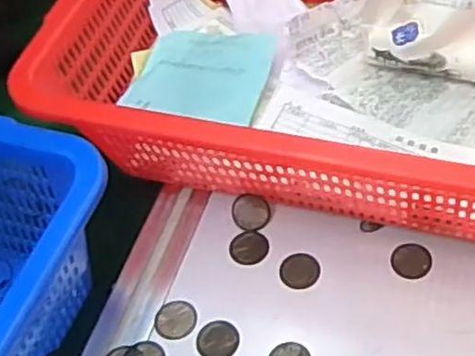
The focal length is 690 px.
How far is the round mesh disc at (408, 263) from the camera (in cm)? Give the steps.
Opposite edges: (390, 261), (432, 261)
Actual size ≈ 2.9 cm
Apparent size = 432 − 390 = 42 px
Depth = focal length × actual size ÷ apparent size = 690 × 2.9 ÷ 42 = 47.6 cm
